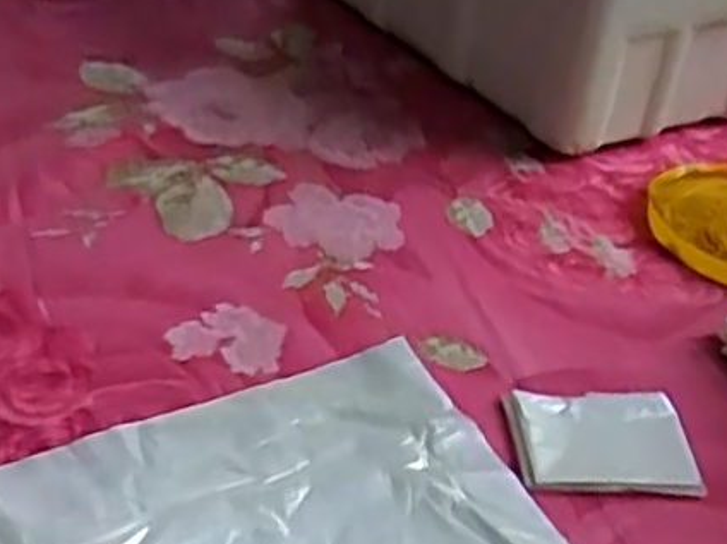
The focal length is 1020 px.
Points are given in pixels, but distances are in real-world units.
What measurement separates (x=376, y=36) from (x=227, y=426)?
0.430 metres

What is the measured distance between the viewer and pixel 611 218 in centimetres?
65.6

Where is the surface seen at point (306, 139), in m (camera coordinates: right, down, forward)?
(-0.039, -0.088, 0.691)

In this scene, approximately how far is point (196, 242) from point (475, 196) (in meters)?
0.182

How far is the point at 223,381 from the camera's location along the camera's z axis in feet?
1.680

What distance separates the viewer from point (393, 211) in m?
0.636

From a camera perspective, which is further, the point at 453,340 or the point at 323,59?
the point at 323,59

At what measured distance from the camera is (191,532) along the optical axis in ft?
1.380

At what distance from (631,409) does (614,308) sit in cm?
9.5

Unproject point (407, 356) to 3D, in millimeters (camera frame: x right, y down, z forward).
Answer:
(22, 43, 520)

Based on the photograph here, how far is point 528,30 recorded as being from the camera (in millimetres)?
688

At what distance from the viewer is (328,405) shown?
1.615ft

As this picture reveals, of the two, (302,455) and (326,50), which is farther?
(326,50)

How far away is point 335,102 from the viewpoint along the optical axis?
0.735m

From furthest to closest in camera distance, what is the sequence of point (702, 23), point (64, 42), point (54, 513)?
point (64, 42), point (702, 23), point (54, 513)

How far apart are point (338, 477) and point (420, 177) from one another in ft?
0.873

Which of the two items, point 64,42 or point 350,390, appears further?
point 64,42

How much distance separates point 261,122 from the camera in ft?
2.333

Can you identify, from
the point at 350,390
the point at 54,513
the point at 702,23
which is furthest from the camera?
the point at 702,23

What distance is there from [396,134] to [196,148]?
0.453 ft

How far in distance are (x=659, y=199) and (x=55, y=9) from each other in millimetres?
510

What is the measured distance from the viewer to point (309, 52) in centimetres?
78.6

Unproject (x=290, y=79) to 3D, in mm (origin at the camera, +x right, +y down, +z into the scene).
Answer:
(-54, -140, 754)
